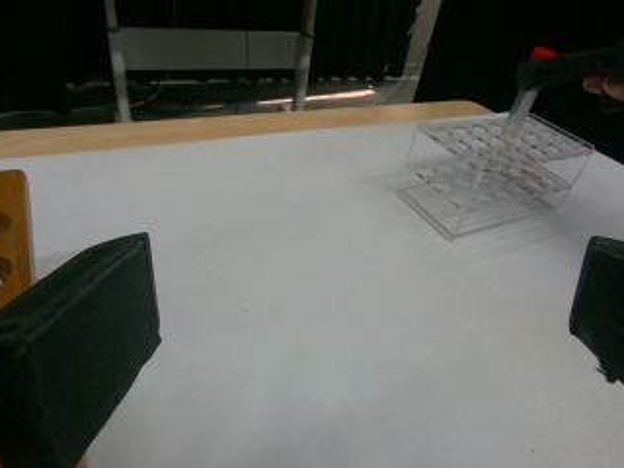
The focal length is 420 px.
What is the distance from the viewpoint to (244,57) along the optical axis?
71.19 inches

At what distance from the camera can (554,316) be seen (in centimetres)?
30.3

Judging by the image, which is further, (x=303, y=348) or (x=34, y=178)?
(x=34, y=178)

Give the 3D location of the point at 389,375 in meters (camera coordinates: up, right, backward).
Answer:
(-0.082, 0.045, -0.245)

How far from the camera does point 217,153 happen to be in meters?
0.42

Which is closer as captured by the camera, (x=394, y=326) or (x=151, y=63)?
(x=394, y=326)

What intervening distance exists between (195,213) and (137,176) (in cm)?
7.3

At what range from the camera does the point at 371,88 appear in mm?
2545

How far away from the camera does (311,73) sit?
2.41 meters

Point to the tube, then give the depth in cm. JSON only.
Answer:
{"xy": [523, 96], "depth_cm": 38.4}

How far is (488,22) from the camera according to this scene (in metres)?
1.25

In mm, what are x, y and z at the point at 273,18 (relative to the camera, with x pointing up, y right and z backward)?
(1057, -185, -2077)

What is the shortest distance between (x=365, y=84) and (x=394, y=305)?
2.51 meters

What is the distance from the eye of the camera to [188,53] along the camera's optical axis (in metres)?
1.69

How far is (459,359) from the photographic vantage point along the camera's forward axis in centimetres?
26.0

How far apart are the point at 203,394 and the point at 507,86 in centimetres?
129.2

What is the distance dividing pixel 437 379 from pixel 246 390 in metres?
0.11

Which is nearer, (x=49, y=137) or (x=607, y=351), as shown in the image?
(x=607, y=351)

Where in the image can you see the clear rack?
(496, 170)
